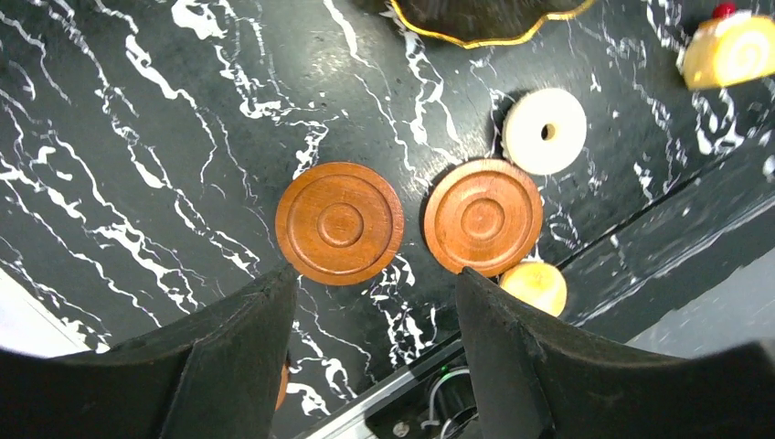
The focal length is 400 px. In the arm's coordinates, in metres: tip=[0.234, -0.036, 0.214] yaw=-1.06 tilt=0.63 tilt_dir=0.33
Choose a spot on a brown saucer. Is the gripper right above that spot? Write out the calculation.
Brown saucer: pixel (340, 214)
Where the gripper would land: (348, 185)
Gap right in the picture ≈ -0.006 m
Gap up in the picture ≈ -0.025 m
Picture right, in the arm's axes = (cos(yaw), sin(yaw)) = (cos(-1.06), sin(-1.06)) = (0.489, -0.872)
Picture up, in the arm's axes = (-sin(yaw), cos(yaw)) = (0.872, 0.489)
Move = gap right × picture right + gap up × picture up = -0.006 × (0.489, -0.872) + (-0.025) × (0.872, 0.489) = (-0.025, -0.007) m
New position = tip + move = (0.234, -0.036) + (-0.025, -0.007) = (0.209, -0.043) m
Length of the move = √((-0.025)² + (-0.007)²) = 0.026 m
Lined up (within 0.02 m)? 0.026 ≥ 0.02, so no
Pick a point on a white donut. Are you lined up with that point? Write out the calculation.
White donut: pixel (545, 125)
Where the gripper would land: (348, 185)
Gap right in the picture ≈ 0.169 m
Gap up in the picture ≈ 0.048 m
Picture right, in the arm's axes = (cos(yaw), sin(yaw)) = (cos(-1.06), sin(-1.06)) = (0.489, -0.872)
Picture up, in the arm's axes = (-sin(yaw), cos(yaw)) = (0.872, 0.489)
Move = gap right × picture right + gap up × picture up = 0.169 × (0.489, -0.872) + 0.048 × (0.872, 0.489) = (0.124, -0.124) m
New position = tip + move = (0.234, -0.036) + (0.124, -0.124) = (0.358, -0.160) m
Length of the move = √(0.124² + (-0.124)²) = 0.175 m
Lined up (within 0.02 m)? 0.175 ≥ 0.02, so no
